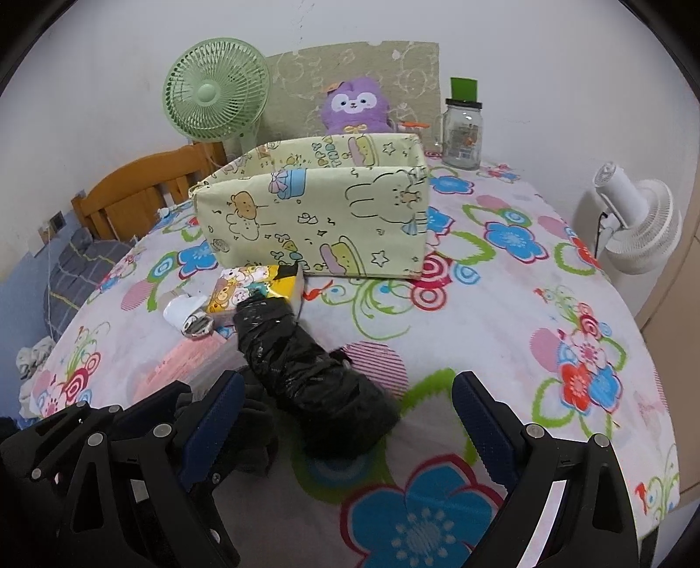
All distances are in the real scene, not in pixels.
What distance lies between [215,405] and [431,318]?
15.8 centimetres

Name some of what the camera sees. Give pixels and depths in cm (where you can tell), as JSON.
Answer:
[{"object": "cartoon-print fabric bin", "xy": [315, 209], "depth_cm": 18.8}, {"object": "white fan", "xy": [634, 227]}, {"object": "bench", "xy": [502, 331], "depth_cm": 17.6}, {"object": "glass jar", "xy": [462, 133]}, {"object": "purple plush toy", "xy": [355, 104], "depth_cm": 42.9}]

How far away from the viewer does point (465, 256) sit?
0.244 meters

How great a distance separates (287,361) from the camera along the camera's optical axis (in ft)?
0.417

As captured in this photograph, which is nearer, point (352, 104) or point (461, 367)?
point (461, 367)

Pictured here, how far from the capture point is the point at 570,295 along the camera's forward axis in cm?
19.2

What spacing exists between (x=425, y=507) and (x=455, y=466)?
2.8cm

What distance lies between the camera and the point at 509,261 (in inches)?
9.18

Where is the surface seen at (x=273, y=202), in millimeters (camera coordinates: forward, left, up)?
(185, 55, 71)

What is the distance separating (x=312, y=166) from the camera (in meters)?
0.301

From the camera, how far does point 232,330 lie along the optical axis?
20.5 cm

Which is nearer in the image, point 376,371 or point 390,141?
point 376,371

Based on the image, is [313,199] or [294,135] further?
[294,135]

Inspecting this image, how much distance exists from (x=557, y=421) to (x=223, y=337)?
247 millimetres

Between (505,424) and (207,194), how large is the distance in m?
0.237

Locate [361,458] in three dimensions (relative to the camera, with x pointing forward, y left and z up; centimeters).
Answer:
(12.8, -0.7, -8.7)

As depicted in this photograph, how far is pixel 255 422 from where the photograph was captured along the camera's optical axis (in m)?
0.113

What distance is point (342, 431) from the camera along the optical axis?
11.5 centimetres
